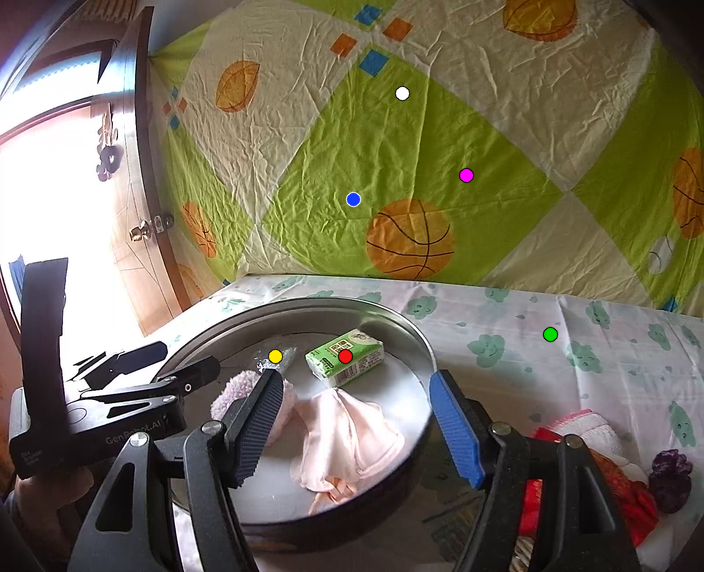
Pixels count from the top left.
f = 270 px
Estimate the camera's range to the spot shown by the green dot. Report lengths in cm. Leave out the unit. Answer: 27.6
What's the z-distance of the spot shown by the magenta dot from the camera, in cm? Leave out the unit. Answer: 31.9
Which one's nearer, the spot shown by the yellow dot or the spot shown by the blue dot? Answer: spot shown by the yellow dot
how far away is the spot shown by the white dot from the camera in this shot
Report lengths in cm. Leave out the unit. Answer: 29.0
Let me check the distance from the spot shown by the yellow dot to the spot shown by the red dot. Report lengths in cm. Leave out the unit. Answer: 8.5
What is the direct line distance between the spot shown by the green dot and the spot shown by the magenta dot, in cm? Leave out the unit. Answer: 23.9
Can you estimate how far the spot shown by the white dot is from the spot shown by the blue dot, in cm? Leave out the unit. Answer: 18.9
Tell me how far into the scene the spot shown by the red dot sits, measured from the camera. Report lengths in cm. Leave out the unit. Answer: 25.9
